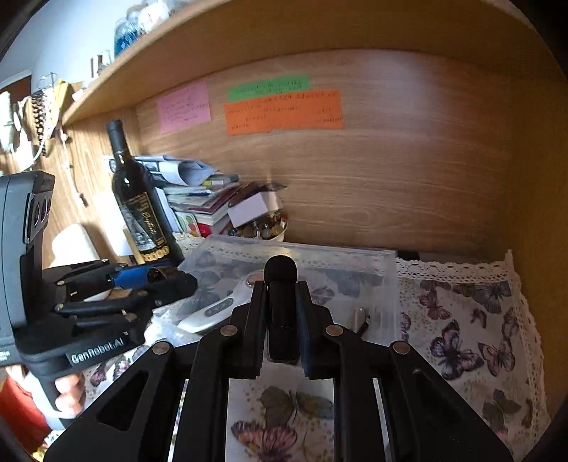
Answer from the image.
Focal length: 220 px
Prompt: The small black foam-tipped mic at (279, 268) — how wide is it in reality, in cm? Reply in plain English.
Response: From the image, the width of the small black foam-tipped mic at (279, 268) is estimated at 1.8 centimetres.

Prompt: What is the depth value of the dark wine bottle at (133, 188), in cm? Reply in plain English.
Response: In this image, the depth of the dark wine bottle at (133, 188) is roughly 27.4 centimetres.

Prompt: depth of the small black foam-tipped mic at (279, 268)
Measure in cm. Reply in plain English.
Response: The estimated depth of the small black foam-tipped mic at (279, 268) from the camera is 12.1 centimetres.

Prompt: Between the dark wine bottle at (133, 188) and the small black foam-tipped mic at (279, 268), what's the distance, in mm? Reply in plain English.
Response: Measured point to point, the dark wine bottle at (133, 188) and the small black foam-tipped mic at (279, 268) are 283 millimetres apart.

